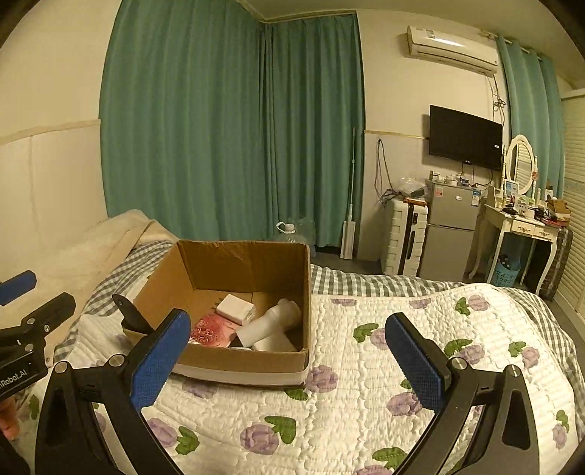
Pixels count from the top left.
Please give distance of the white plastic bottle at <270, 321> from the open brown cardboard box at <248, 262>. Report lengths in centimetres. 10.2
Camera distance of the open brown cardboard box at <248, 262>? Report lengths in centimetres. 35.8
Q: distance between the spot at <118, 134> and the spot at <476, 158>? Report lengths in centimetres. 232.6
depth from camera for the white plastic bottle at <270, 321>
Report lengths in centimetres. 30.0
